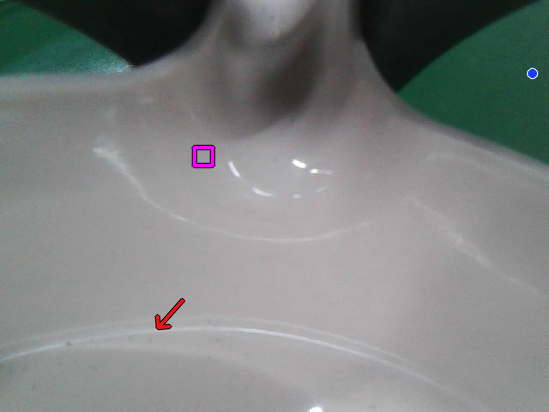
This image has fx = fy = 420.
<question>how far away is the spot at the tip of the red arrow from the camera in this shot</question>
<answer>Looks like 12.0 centimeters.</answer>
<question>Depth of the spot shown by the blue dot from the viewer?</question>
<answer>Looks like 24.0 centimeters.</answer>
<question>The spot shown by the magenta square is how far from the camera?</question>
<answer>10.2 centimeters or so.</answer>
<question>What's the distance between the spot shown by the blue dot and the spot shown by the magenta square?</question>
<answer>Looks like 22.1 centimeters.</answer>
